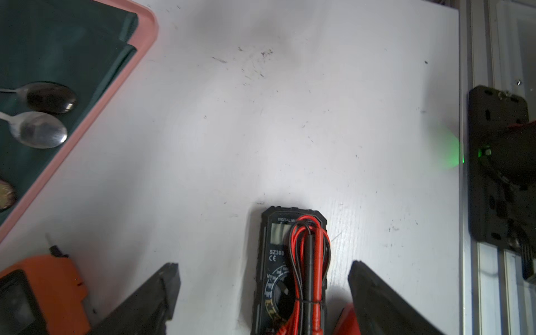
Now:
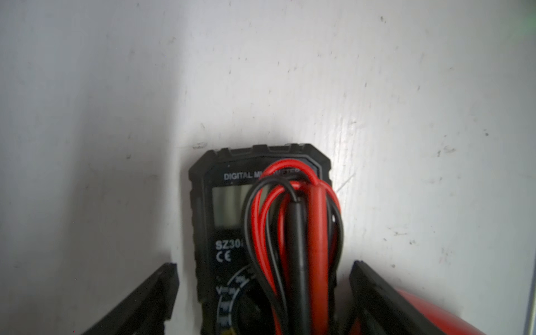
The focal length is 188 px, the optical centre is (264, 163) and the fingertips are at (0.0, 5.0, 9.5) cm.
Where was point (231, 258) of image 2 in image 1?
[275, 260]
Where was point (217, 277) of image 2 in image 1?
[268, 268]
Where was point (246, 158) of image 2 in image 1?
[288, 212]
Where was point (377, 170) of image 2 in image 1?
[354, 233]
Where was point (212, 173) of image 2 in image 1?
[273, 216]
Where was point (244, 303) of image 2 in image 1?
[278, 286]
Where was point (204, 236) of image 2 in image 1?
[265, 246]
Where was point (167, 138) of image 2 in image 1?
[246, 196]
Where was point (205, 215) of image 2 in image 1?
[267, 235]
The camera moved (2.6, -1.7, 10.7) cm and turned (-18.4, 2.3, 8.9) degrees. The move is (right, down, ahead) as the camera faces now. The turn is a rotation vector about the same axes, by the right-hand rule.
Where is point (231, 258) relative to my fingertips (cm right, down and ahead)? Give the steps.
Match in image 1: (275, 260)
Lens distortion: small, but non-square pixels can throw off triangulation
Estimated depth ~ 8.4 cm
Right of the camera ~ -1.5 cm
Down from the camera ~ 4.0 cm
From the fingertips = (right, down, depth) - fingertips = (-1.5, 4.0, 8.4) - (0.0, 5.0, 9.5) = (-1.5, -1.0, -1.1) cm
Between the fingers? maybe
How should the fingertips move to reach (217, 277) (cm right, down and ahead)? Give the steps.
Match in image 1: (268, 268)
Lens distortion: small
Without the rotation = (268, 268) rotated by (18.4, -2.3, -8.9) degrees = (270, 198)
Parallax in y = 198 - 277 = -79 px
Pixels from centre = 198 - 163 = 35 px
Depth = (focal length * move down - pixels from centre * move ahead) / parallax = (188 * (-1.7) - 35 * 10.7) / (-79) = (-319.6 - 374.5) / (-79) = -694.1 / (-79) = 8.8 cm
Right of the camera ~ -2.2 cm
Down from the camera ~ 5.0 cm
From the fingertips = (right, down, depth) - fingertips = (-2.2, 5.0, 8.8) - (0.0, 5.0, 9.5) = (-2.2, 0.0, -0.7) cm
Between the fingers? maybe
